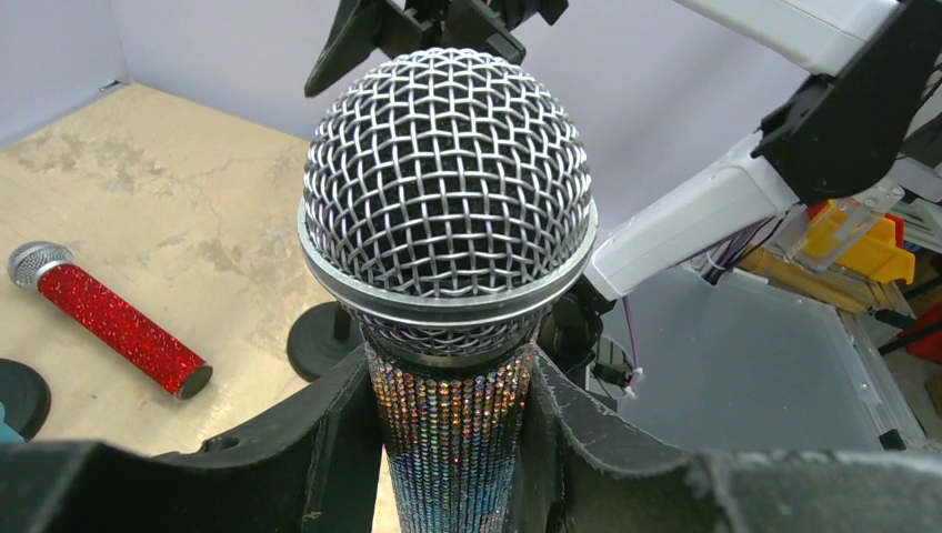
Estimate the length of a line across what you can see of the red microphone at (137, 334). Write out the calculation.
Real size ≈ 22.5 cm
Opposite edges: (16, 249), (206, 382)
Size in the image = √((206 − 16)² + (382 − 249)²) = 232 px
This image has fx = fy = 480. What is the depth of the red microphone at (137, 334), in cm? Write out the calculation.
Depth = focal length × real size / size in the image = 480 × 22.5 / 232 = 46.6 cm
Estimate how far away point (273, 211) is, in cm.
65.1
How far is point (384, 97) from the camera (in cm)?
7.0
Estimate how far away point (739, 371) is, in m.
0.667
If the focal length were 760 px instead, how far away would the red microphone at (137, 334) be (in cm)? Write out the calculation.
Depth = focal length × real size / size in the image = 760 × 22.5 / 232 = 73.7 cm
